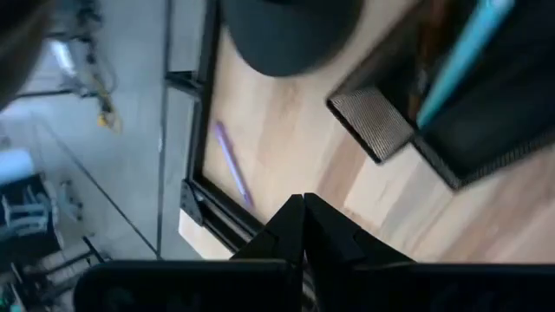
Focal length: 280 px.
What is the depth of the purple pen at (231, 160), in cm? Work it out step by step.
Actual span ~ 13.1 cm
Opposite edges: (216, 121), (249, 207)
Span in the image = sqrt((249 - 216)**2 + (207 - 121)**2) = 92 px
Depth = focal length * actual span / span in the image = 280 * 13.1 / 92 = 39.9 cm
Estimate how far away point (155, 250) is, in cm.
284.6
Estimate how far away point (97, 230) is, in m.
3.916
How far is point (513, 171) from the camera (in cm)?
20.6
